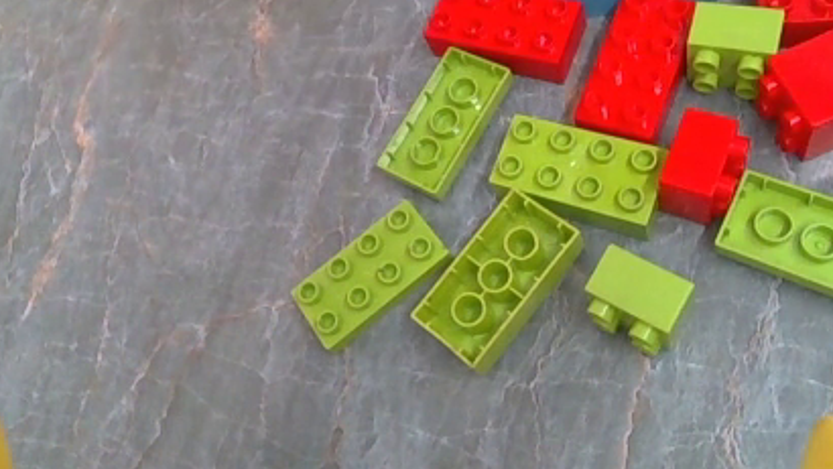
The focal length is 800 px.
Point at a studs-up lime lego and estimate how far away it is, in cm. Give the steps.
Pixel: (391, 258)
Endpoints: (310, 324), (430, 227)
Size in the image = √((430 − 310)² + (324 − 227)²) = 154 px
True size ≈ 6.3 cm
Distance = focal length × true size / size in the image = 800 × 6.3 / 154 = 32.7 cm
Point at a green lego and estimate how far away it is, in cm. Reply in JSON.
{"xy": [819, 242], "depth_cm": 27.9}
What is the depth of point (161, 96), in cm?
42.1
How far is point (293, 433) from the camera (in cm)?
32.3
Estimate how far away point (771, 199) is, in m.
0.289
